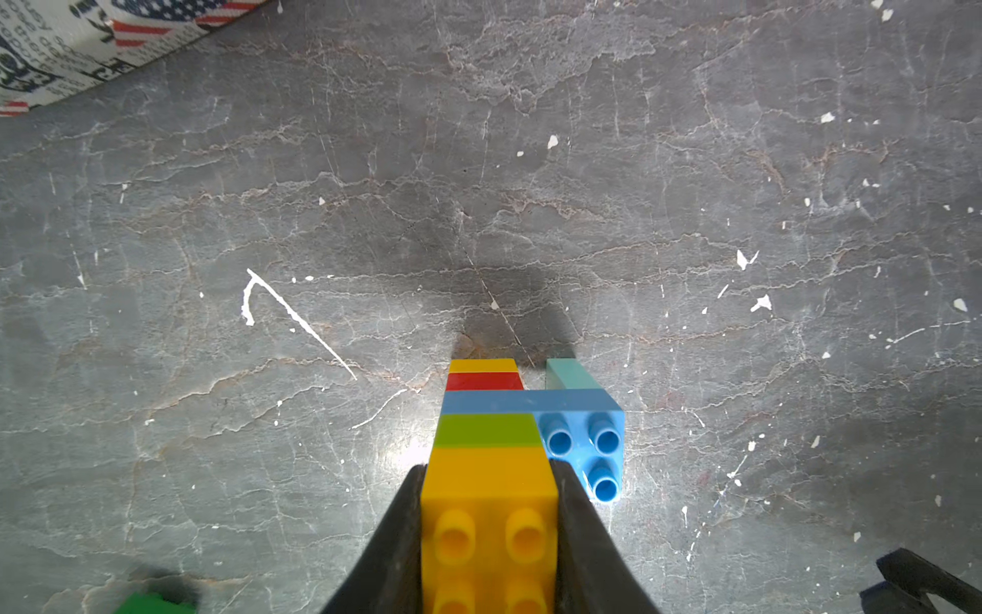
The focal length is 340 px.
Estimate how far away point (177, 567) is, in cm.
17.4
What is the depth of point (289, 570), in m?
0.177
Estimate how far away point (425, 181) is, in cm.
16.0
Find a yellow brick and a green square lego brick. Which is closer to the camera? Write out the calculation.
Yellow brick: at (489, 497), depth ≈ 7.5 cm
Green square lego brick: at (462, 429), depth ≈ 10.2 cm
Compare the depths: 7.5 < 10.2
Answer: yellow brick
